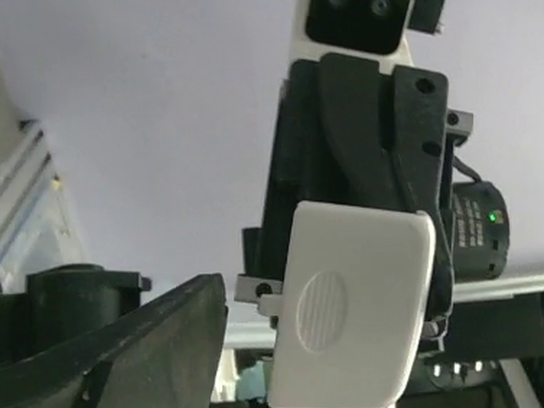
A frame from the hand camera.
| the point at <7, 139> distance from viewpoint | 69.2cm |
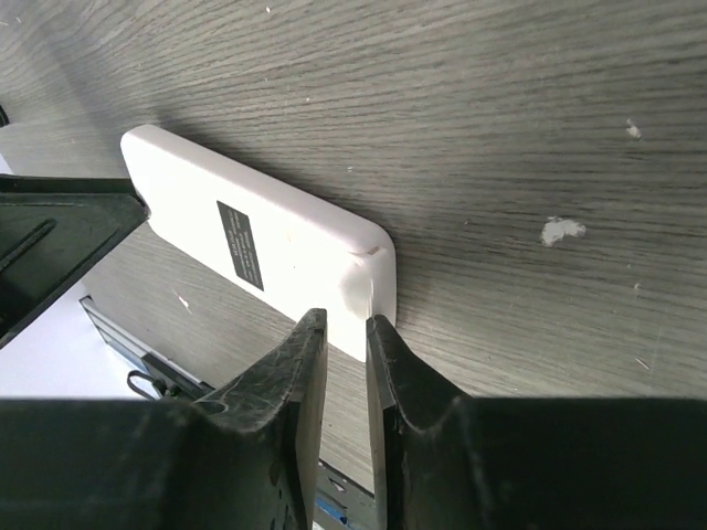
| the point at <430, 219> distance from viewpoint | 13.2cm |
